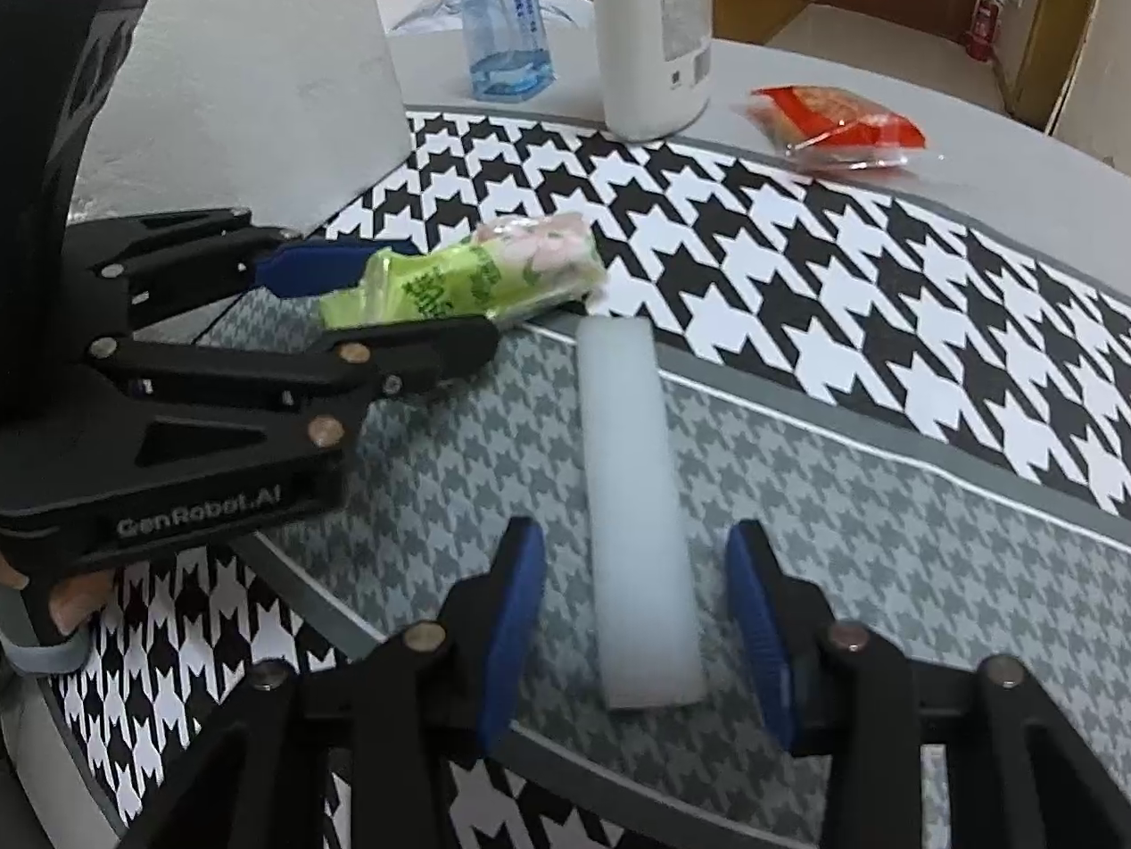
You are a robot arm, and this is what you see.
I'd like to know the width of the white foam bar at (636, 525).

The width of the white foam bar at (636, 525) is 2.2 centimetres.

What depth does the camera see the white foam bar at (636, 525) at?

Relative to the camera, the white foam bar at (636, 525) sits at a depth of 12.6 centimetres.

